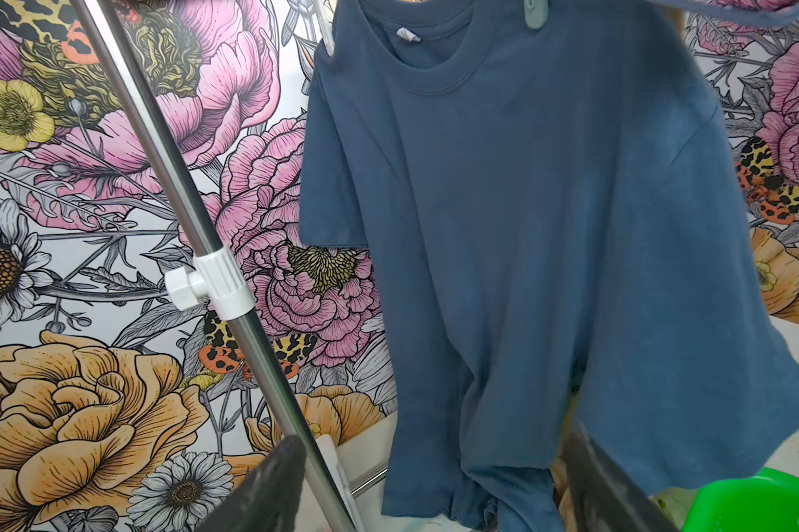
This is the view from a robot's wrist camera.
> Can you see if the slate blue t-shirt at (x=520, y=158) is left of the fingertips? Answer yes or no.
No.
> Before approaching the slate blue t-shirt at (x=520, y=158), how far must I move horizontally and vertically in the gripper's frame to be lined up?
Right 2.7 in / up 1.0 in.
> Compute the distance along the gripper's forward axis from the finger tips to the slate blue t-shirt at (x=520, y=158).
9.5 in.
